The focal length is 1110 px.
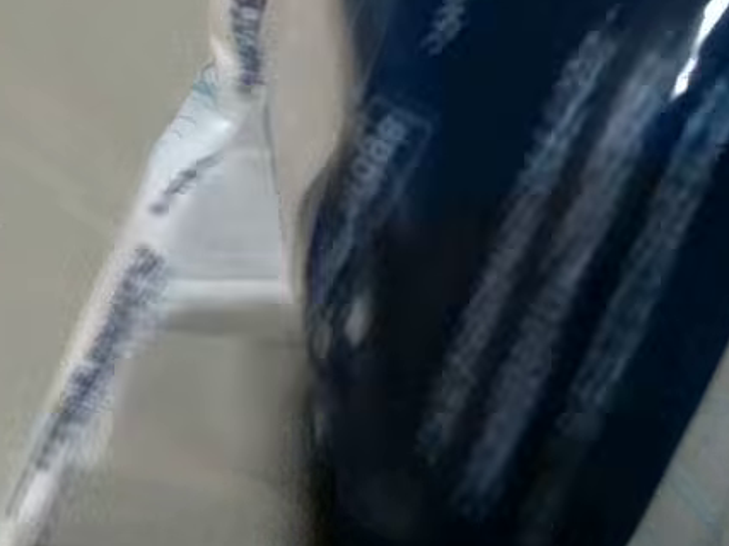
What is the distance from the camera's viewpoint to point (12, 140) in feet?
0.803

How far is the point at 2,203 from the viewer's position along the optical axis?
24.0cm

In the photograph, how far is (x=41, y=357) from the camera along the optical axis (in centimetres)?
22.7

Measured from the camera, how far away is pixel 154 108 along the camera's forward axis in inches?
9.43

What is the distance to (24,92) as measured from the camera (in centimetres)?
24.8

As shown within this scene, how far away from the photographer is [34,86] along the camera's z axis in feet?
0.812

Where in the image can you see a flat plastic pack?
(589,104)
